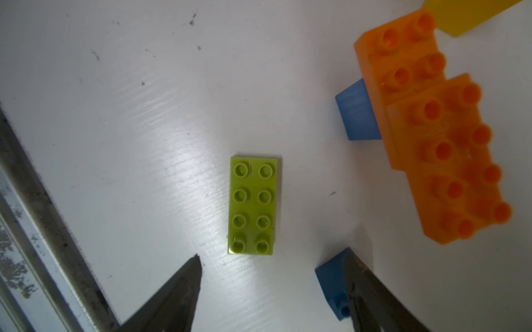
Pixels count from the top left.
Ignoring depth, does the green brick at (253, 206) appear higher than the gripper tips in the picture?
Yes.
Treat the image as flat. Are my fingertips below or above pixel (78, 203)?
Below.
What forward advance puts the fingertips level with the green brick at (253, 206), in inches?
Approx. 1.4 in.
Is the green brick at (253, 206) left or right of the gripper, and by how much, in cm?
1.1 cm left.
